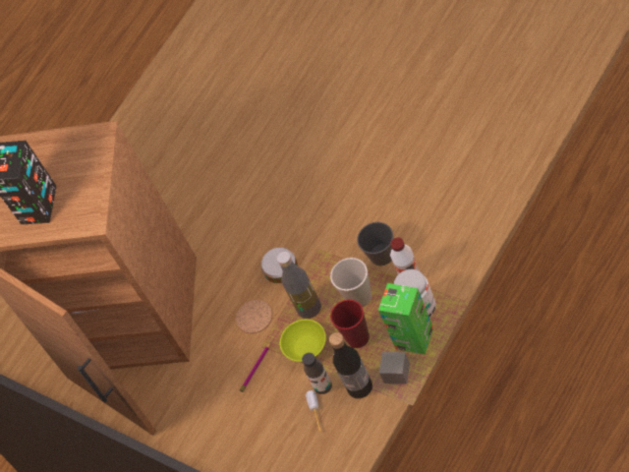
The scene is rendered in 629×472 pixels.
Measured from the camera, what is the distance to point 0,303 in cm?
423.3

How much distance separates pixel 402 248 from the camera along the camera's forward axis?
385.2cm

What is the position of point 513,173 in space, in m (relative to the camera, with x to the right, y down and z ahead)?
(0.473, -0.148, 4.060)

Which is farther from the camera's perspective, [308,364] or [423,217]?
[423,217]

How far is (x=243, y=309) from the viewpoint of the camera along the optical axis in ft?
13.262

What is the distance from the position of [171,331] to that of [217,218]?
1.350 ft

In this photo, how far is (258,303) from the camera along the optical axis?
4.040m

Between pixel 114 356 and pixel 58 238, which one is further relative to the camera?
pixel 114 356

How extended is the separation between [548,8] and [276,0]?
2.401ft

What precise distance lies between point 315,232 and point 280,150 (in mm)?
272

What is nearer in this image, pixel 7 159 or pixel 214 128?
pixel 7 159

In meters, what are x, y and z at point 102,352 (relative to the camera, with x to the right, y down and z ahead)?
(-0.504, 0.277, 4.062)

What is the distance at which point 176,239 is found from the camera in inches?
158.11

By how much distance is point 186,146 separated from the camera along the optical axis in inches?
171.24

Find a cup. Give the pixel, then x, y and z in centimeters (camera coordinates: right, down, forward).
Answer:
(376, 242), at (14.7, 1.5, 403.6)

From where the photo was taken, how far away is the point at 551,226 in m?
4.997

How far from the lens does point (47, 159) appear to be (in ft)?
12.084

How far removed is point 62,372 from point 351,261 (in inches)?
29.11
